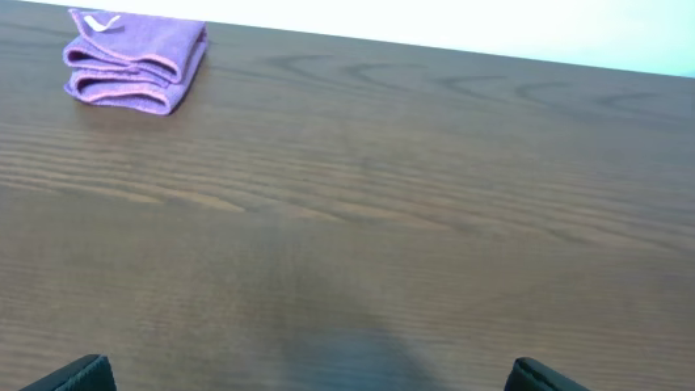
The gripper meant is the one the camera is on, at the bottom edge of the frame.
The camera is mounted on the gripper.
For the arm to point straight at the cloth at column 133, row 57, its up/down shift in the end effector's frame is 4.3 cm up.
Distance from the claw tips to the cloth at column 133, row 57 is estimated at 38.0 cm.
